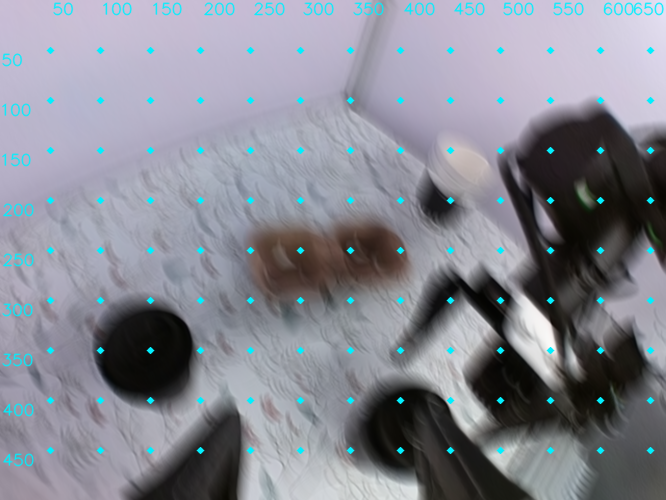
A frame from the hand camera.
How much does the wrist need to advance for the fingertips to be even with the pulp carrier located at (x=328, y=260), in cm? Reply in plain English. Counting only the direction the gripper points, the pulp carrier located at (x=328, y=260) is ahead of the jaw tips by 33.3 cm.
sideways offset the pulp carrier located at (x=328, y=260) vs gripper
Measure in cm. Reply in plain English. The lateral shift required before the jaws line up with the pulp carrier located at (x=328, y=260) is 0.4 cm left.
